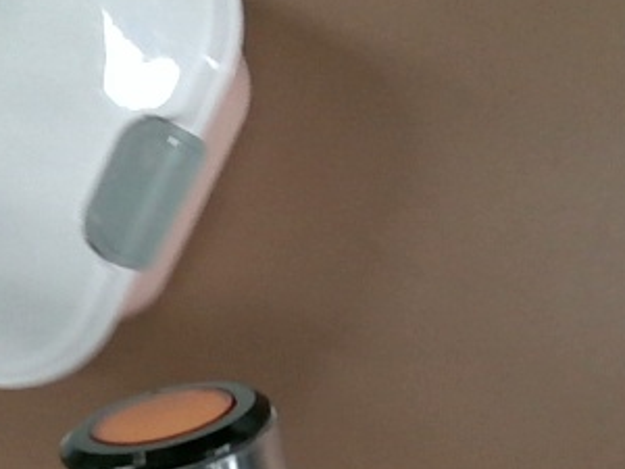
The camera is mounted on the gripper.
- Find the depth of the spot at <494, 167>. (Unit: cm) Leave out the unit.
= 48.1
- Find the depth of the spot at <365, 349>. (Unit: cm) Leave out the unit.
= 48.7
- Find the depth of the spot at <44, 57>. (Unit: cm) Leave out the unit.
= 36.3
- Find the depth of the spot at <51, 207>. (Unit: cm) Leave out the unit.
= 36.0
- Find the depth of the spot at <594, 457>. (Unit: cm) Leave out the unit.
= 46.3
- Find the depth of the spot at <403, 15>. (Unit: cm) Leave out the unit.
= 49.3
